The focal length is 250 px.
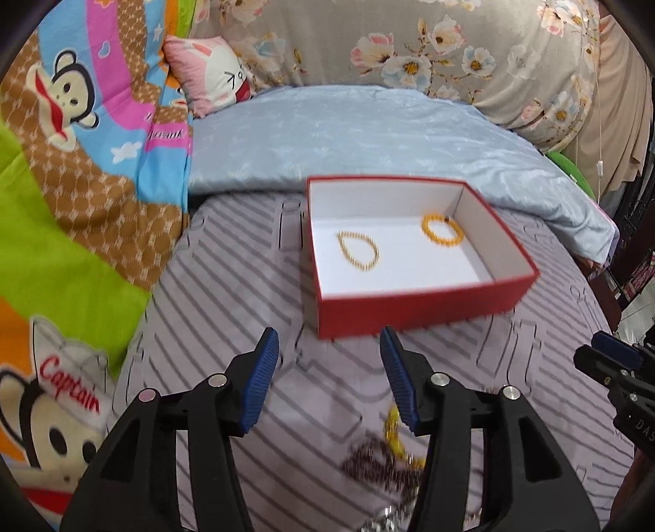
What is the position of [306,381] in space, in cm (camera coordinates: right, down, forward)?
(-1.8, 9.6, 19.3)

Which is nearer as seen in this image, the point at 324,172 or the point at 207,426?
the point at 207,426

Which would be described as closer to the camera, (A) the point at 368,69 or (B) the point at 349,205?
(B) the point at 349,205

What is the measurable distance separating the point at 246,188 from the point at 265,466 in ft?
1.19

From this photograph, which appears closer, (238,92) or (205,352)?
(205,352)

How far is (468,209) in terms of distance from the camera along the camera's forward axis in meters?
0.32

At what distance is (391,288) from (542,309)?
0.21m

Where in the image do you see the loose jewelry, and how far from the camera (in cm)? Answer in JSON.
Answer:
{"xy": [389, 454], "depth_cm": 15.0}

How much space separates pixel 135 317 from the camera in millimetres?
241

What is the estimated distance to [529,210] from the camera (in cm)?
38.3

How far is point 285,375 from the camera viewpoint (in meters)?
0.20

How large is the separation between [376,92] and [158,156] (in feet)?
2.86

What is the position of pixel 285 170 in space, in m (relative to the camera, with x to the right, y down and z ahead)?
(-0.064, -0.147, 0.365)

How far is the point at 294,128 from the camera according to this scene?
50.9 cm

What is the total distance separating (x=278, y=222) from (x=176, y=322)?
0.606ft

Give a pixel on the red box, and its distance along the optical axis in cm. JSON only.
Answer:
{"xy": [422, 311], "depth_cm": 19.8}

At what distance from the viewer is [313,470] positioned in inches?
5.59

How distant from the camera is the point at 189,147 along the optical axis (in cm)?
41.9

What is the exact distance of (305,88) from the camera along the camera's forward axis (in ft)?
2.71
